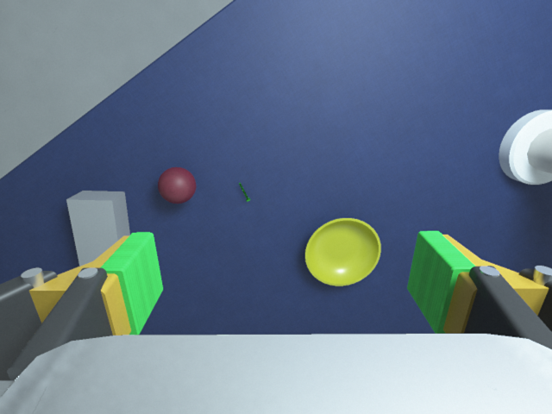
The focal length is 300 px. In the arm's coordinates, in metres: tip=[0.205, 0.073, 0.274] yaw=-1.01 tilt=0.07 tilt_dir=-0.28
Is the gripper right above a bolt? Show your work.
Bolt: pixel (247, 199)
Going straight down, the gripper lands at: (266, 145)
Offset right in the image ~ -0.025 m
Offset up in the image ~ -0.067 m
Image right, in the arm's axes = (cos(yaw), sin(yaw)) = (cos(-1.01), sin(-1.01)) = (0.532, -0.847)
Image up, in the arm's axes = (-sin(yaw), cos(yaw)) = (0.847, 0.532)
Move = offset right * image right + offset up * image up = -0.025 * (0.532, -0.847) + (-0.067) * (0.847, 0.532) = (-0.070, -0.014) m
New position = tip + move = (0.205, 0.073) + (-0.070, -0.014) = (0.135, 0.059) m
Length of the move = sqrt((-0.070)**2 + (-0.014)**2) = 0.071 m
Lined up (within 0.02 m)? 0.071 >= 0.02, so no
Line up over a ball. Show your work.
Ball: pixel (177, 185)
Going straight down, the gripper lands at: (266, 145)
Offset right in the image ~ -0.101 m
Offset up in the image ~ -0.036 m
Image right, in the arm's axes = (cos(yaw), sin(yaw)) = (cos(-1.01), sin(-1.01)) = (0.532, -0.847)
Image up, in the arm's axes = (-sin(yaw), cos(yaw)) = (0.847, 0.532)
Move = offset right * image right + offset up * image up = -0.101 * (0.532, -0.847) + (-0.036) * (0.847, 0.532) = (-0.084, 0.066) m
New position = tip + move = (0.205, 0.073) + (-0.084, 0.066) = (0.121, 0.139) m
Length of the move = sqrt((-0.084)**2 + 0.066**2) = 0.107 m
Already lined up (within 0.02 m)? 0.107 >= 0.02, so no
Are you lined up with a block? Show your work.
Block: pixel (97, 222)
Going straight down, the gripper lands at: (266, 145)
Offset right in the image ~ -0.198 m
Offset up in the image ~ -0.081 m
Image right, in the arm's axes = (cos(yaw), sin(yaw)) = (cos(-1.01), sin(-1.01)) = (0.532, -0.847)
Image up, in the arm's axes = (-sin(yaw), cos(yaw)) = (0.847, 0.532)
Move = offset right * image right + offset up * image up = -0.198 * (0.532, -0.847) + (-0.081) * (0.847, 0.532) = (-0.174, 0.125) m
New position = tip + move = (0.205, 0.073) + (-0.174, 0.125) = (0.031, 0.198) m
Length of the move = sqrt((-0.174)**2 + 0.125**2) = 0.214 m
Lined up (within 0.02 m)? 0.214 >= 0.02, so no
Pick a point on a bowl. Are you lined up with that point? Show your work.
Bowl: pixel (342, 252)
Going straight down, the gripper lands at: (266, 145)
Offset right in the image ~ 0.103 m
Offset up in the image ~ -0.146 m
Image right, in the arm's axes = (cos(yaw), sin(yaw)) = (cos(-1.01), sin(-1.01)) = (0.532, -0.847)
Image up, in the arm's axes = (-sin(yaw), cos(yaw)) = (0.847, 0.532)
Move = offset right * image right + offset up * image up = 0.103 * (0.532, -0.847) + (-0.146) * (0.847, 0.532) = (-0.069, -0.165) m
New position = tip + move = (0.205, 0.073) + (-0.069, -0.165) = (0.136, -0.092) m
Length of the move = sqrt((-0.069)**2 + (-0.165)**2) = 0.179 m
Lined up (within 0.02 m)? 0.179 >= 0.02, so no
